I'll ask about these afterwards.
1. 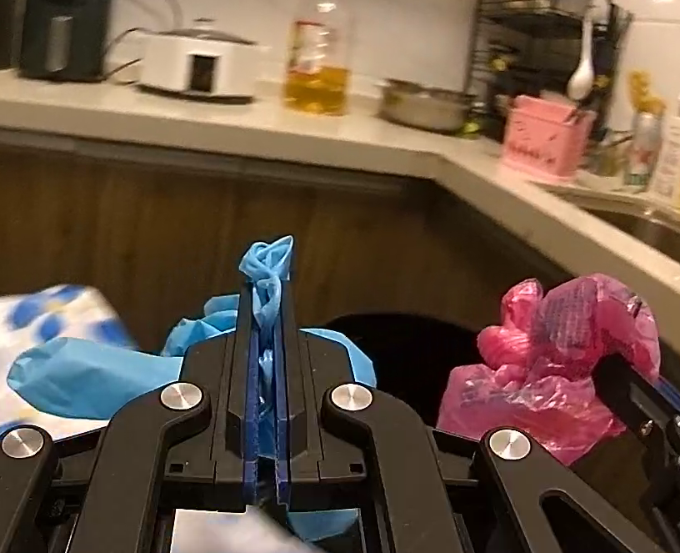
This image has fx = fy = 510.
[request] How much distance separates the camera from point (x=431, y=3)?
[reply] 51.5 inches
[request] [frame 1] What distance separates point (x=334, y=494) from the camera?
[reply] 3.0 inches
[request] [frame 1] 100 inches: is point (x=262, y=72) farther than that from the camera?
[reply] nope
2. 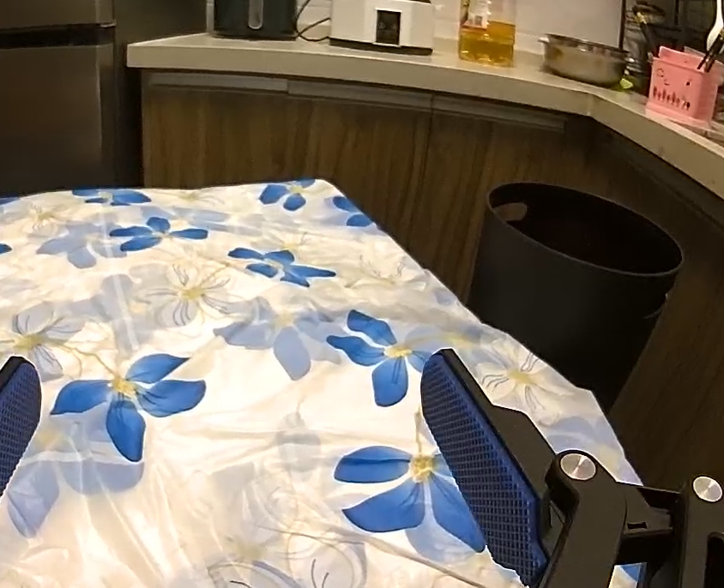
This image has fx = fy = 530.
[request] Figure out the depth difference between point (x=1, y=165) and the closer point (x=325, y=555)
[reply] 26.1 inches
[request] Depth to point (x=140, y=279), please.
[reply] 16.4 inches
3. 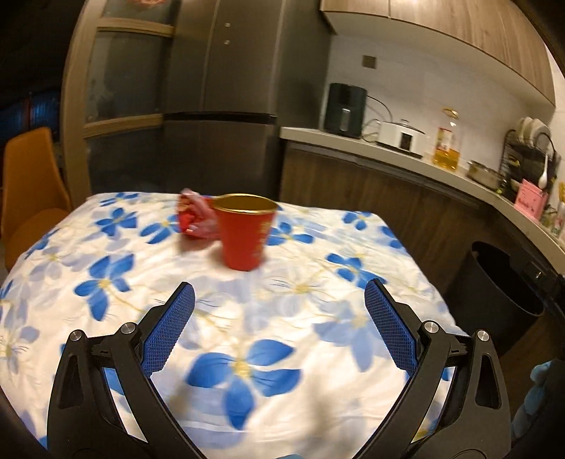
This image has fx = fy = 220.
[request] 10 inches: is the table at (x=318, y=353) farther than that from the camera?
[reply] nope
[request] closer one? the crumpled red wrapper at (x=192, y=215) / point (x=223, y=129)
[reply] the crumpled red wrapper at (x=192, y=215)
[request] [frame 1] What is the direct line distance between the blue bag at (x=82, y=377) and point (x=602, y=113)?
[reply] 53.6 inches
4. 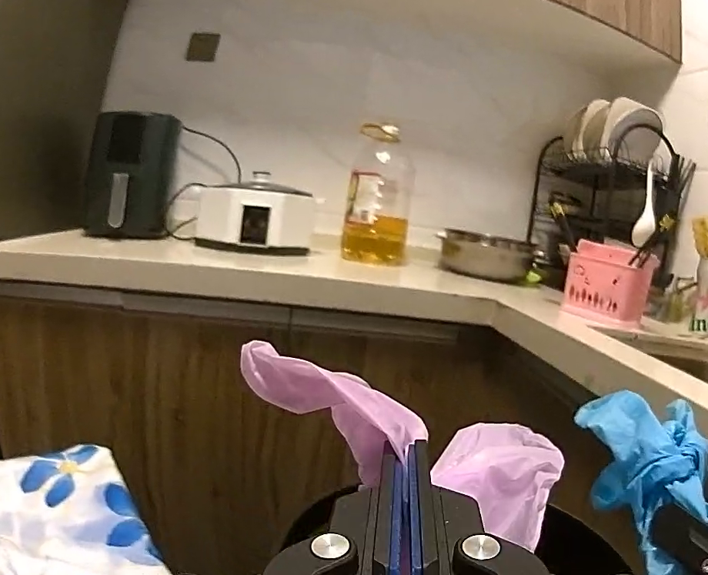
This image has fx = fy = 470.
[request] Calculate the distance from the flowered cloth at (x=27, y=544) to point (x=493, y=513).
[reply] 14.3 inches
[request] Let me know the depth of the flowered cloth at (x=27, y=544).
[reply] 10.3 inches
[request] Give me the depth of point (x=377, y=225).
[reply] 42.8 inches
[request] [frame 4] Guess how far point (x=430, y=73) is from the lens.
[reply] 49.8 inches
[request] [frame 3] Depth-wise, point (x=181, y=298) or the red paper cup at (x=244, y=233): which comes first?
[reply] point (x=181, y=298)
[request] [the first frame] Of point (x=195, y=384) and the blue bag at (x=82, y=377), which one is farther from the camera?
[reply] the blue bag at (x=82, y=377)
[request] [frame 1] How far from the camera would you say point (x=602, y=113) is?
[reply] 45.7 inches
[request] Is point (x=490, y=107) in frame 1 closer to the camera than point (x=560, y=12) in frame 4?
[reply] nope
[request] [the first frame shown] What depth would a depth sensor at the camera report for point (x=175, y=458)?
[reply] 2.9 inches
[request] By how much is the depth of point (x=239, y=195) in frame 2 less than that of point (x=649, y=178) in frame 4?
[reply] 9.8 inches
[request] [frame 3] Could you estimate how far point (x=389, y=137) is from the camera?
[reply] 35.4 inches
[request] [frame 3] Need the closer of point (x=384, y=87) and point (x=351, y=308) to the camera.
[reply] point (x=351, y=308)
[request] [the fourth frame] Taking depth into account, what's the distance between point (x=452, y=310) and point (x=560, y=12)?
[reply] 33.5 inches
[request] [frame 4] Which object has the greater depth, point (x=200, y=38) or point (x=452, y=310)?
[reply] point (x=200, y=38)
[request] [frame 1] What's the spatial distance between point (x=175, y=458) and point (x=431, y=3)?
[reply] 59.2 inches
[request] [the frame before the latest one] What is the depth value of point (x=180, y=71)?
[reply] 32.3 inches
